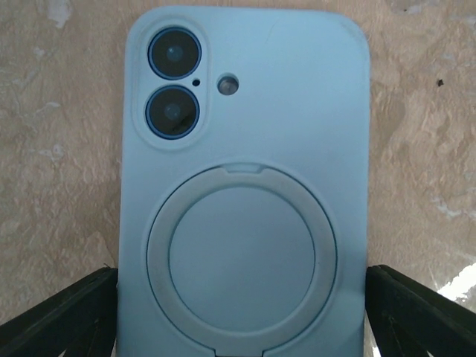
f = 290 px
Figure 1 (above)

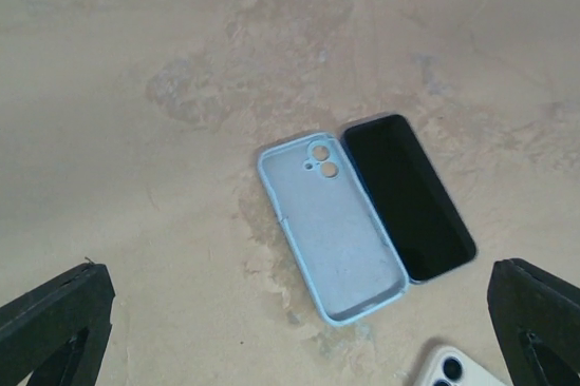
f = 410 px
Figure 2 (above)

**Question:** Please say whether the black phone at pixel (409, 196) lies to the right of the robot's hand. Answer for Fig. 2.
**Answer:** Yep

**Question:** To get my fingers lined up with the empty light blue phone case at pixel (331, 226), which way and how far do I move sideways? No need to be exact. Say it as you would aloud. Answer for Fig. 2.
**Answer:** Right by three centimetres

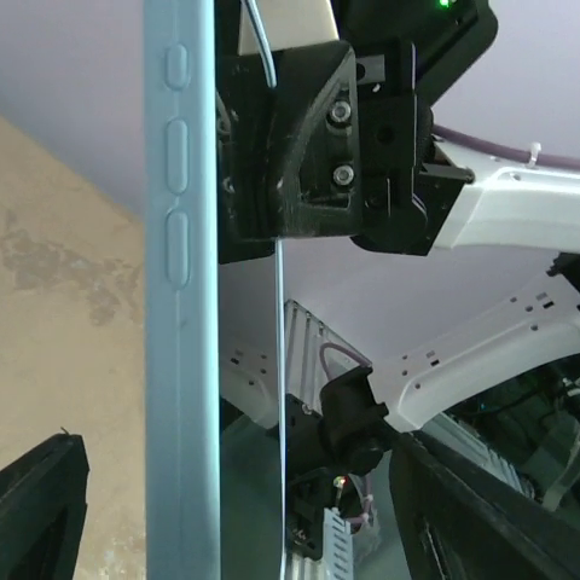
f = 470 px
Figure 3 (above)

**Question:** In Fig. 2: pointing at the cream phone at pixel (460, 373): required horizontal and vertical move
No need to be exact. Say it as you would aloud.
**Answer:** Right by twelve centimetres / down by twenty-two centimetres

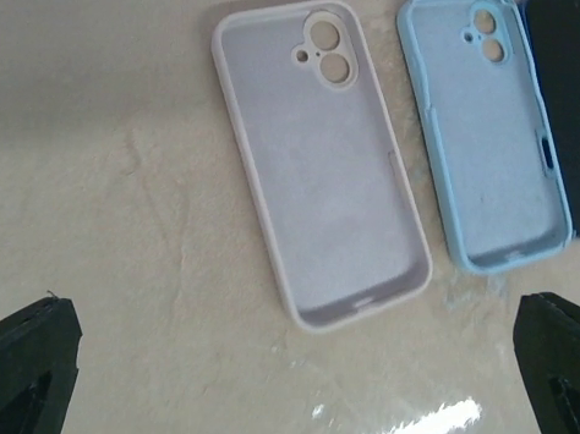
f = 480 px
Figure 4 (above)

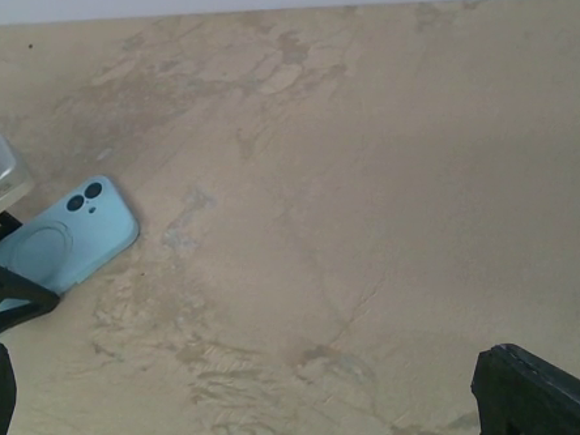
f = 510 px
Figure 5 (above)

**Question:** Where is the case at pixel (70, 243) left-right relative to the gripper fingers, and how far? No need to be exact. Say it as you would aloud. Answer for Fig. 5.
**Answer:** Left by fourteen centimetres

